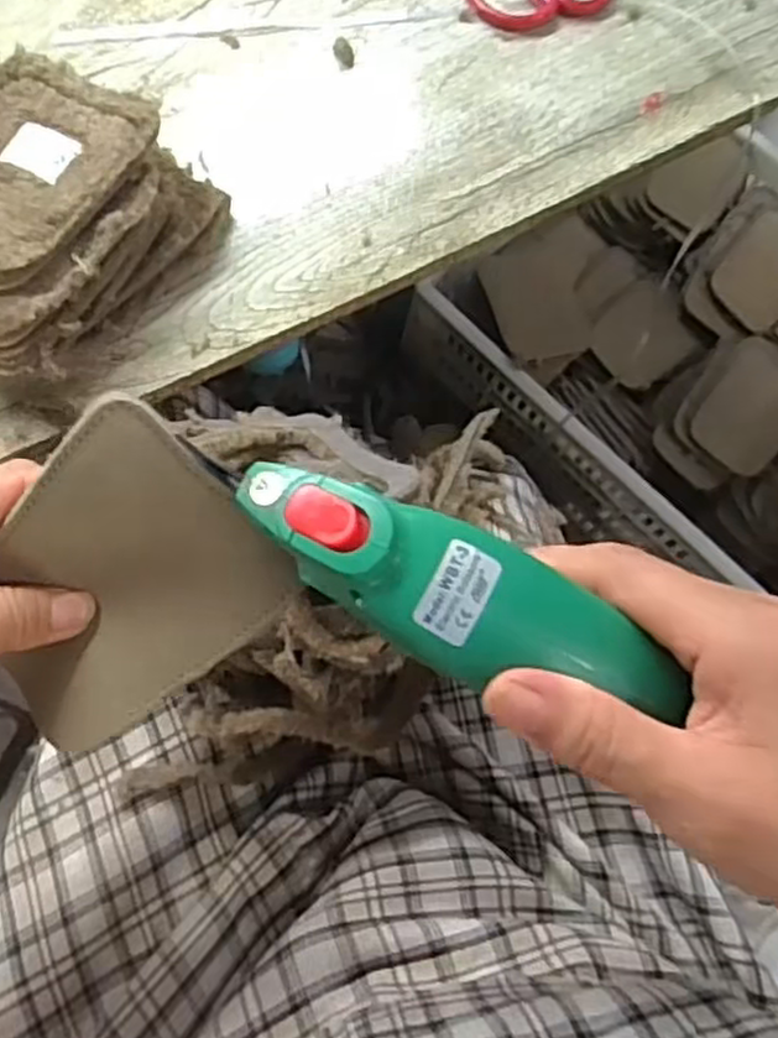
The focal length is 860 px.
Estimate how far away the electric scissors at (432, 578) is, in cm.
24.2
